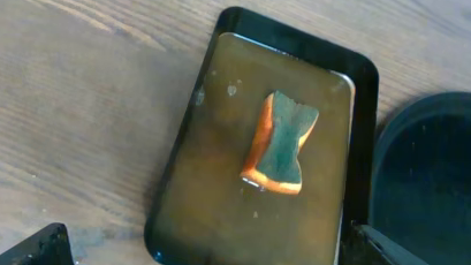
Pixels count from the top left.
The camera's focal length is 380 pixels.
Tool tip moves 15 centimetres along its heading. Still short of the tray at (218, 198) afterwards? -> Yes.
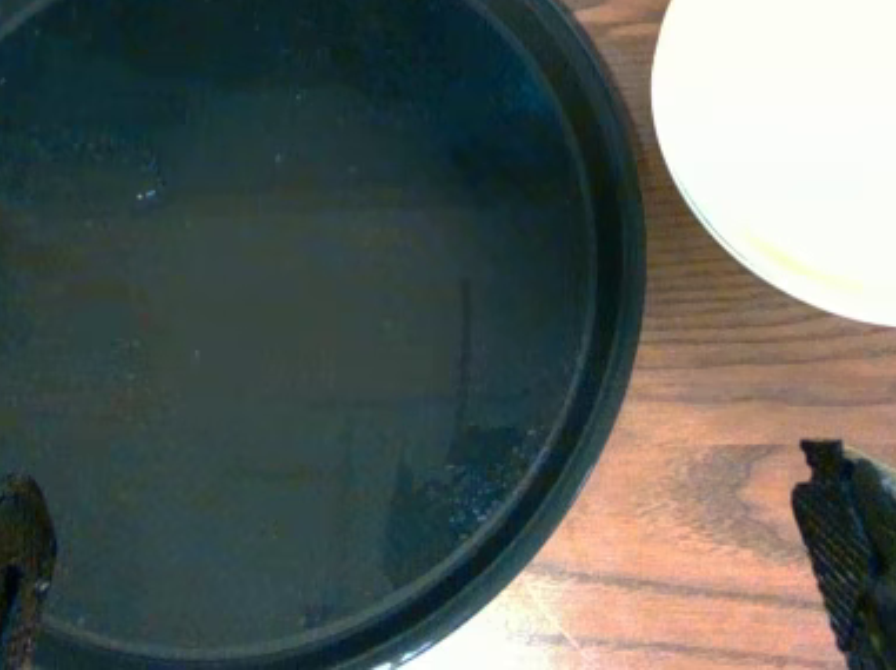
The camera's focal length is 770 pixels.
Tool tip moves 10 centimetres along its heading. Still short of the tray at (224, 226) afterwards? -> Yes.
